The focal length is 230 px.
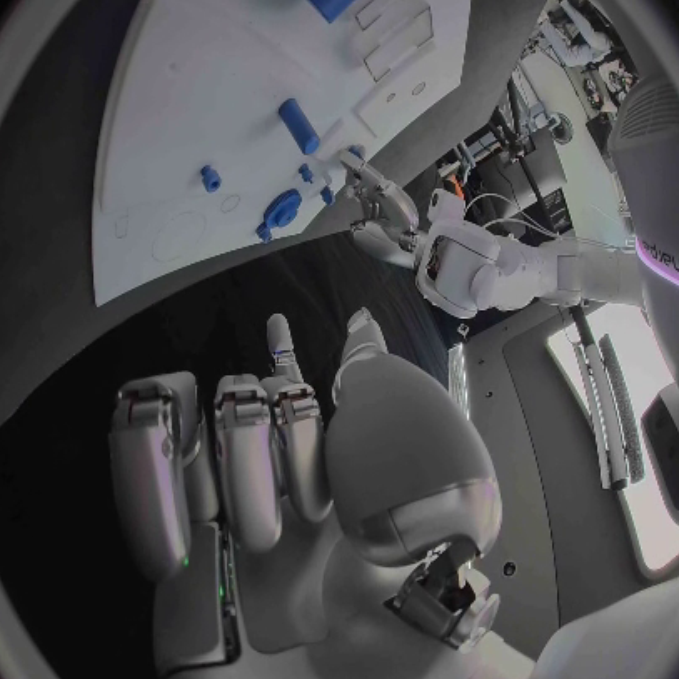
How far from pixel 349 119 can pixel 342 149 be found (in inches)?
1.78

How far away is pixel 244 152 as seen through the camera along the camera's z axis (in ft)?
0.495

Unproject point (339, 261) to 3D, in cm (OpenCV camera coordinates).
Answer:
(0.1, -38.1, 132.6)

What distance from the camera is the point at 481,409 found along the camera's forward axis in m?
1.750

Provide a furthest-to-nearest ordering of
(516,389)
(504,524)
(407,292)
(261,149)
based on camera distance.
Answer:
1. (407,292)
2. (516,389)
3. (504,524)
4. (261,149)

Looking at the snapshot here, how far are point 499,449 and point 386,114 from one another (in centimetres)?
187.2

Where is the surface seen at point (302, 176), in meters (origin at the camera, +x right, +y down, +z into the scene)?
(-0.047, -0.167, 0.255)

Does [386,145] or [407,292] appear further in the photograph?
[407,292]

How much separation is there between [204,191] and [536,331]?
9.245ft

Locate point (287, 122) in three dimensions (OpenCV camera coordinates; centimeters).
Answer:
(-3.9, -13.2, 13.8)

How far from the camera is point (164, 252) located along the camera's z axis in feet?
0.608

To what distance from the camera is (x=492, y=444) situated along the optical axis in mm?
1444

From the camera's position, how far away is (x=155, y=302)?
0.827 feet

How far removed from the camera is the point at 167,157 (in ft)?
0.325

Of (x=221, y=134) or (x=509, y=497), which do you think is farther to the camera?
(x=509, y=497)

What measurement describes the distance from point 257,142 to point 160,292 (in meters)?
0.209

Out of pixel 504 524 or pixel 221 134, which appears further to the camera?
pixel 504 524

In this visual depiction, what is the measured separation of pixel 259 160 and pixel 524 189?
1717 mm

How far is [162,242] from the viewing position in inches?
6.77

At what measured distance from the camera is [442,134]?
44.7 cm

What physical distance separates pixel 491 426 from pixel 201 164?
2104mm

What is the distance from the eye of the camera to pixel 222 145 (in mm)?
128

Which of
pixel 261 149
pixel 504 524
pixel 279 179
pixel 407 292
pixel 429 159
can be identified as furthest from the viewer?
pixel 407 292
